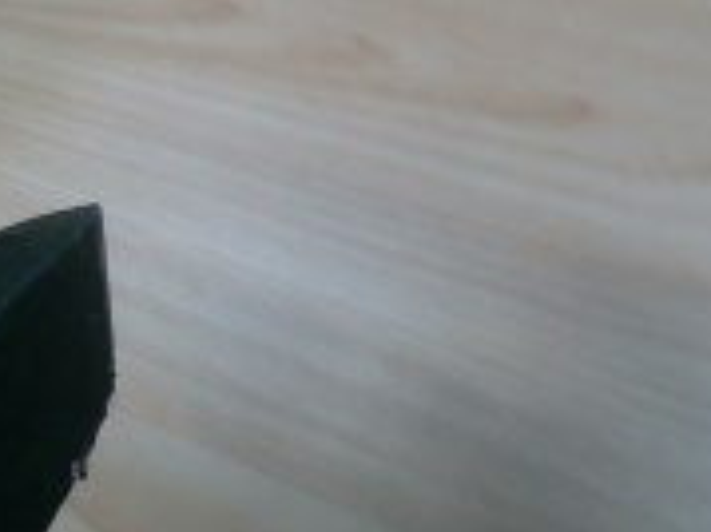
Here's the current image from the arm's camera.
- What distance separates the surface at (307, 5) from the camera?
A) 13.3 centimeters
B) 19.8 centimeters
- B
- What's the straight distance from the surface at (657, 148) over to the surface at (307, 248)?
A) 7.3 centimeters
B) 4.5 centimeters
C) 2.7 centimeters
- A
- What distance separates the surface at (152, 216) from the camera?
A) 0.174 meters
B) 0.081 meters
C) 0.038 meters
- A
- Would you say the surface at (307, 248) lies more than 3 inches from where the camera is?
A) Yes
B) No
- A
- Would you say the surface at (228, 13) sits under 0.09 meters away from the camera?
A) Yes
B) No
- B
